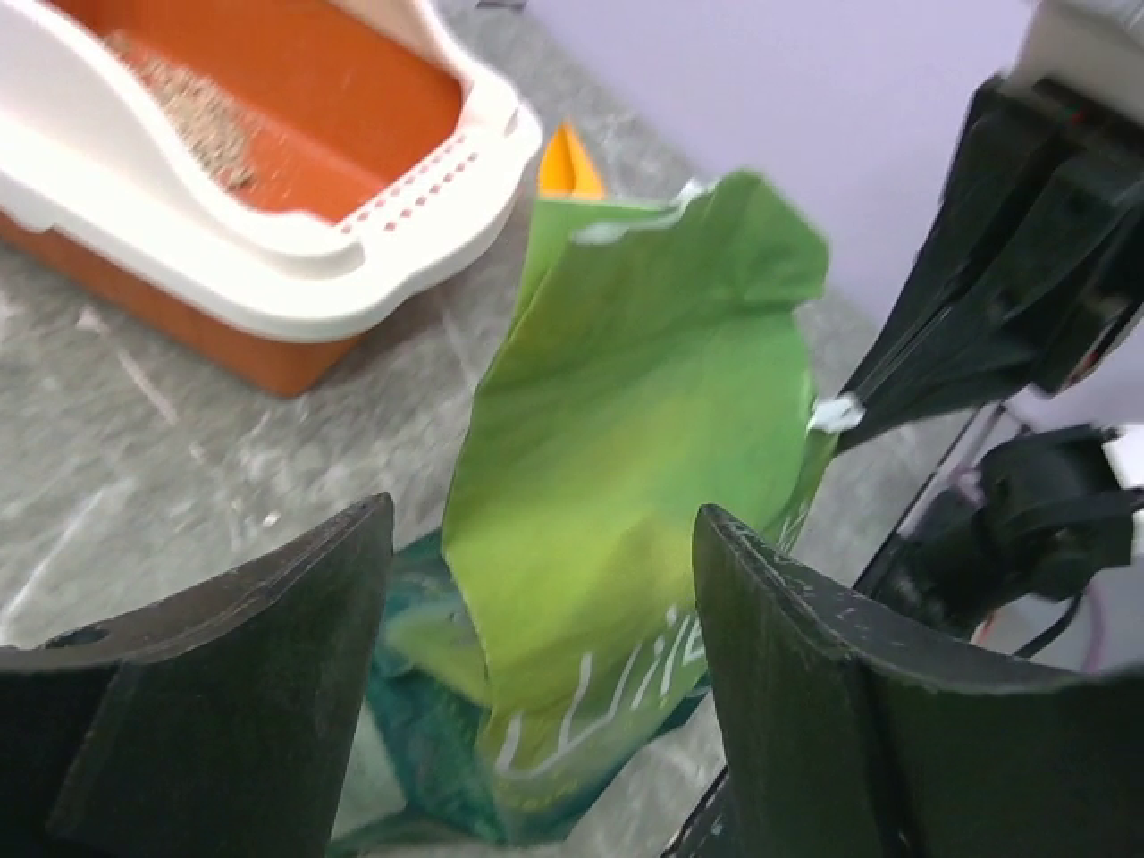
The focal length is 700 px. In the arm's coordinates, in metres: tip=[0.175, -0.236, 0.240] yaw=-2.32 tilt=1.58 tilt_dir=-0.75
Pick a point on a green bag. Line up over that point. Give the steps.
Green bag: pixel (646, 394)
Spot straight below the gripper: (532, 531)
Error right in the picture ≈ 0.021 m
Error up in the picture ≈ 0.033 m
Picture right, in the arm's axes = (cos(yaw), sin(yaw)) = (cos(-2.32), sin(-2.32)) = (-0.681, -0.732)
Picture up, in the arm's axes = (-sin(yaw), cos(yaw)) = (0.732, -0.681)
Move = error right · picture right + error up · picture up = 0.021 · (-0.681, -0.732) + 0.033 · (0.732, -0.681) = (0.010, -0.038) m
New position = tip + move = (0.175, -0.236) + (0.010, -0.038) = (0.185, -0.274) m
Distance to move = √(0.010² + (-0.038)²) = 0.039 m
Lined up before moving (within 0.02 m)? 0.039 ≥ 0.02, so no
